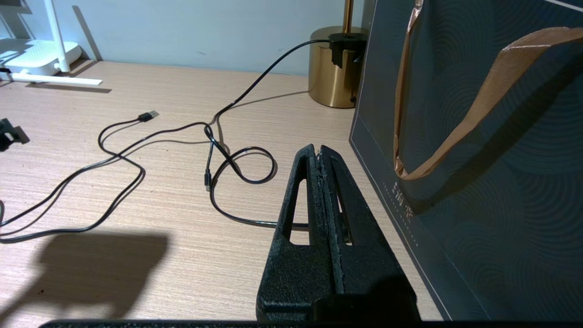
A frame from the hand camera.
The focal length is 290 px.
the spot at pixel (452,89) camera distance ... 22.1 centimetres
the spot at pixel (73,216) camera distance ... 34.4 centimetres
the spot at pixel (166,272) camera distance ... 29.5 centimetres
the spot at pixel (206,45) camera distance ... 59.9 centimetres
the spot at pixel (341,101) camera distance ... 51.5 centimetres
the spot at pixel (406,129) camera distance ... 28.4 centimetres
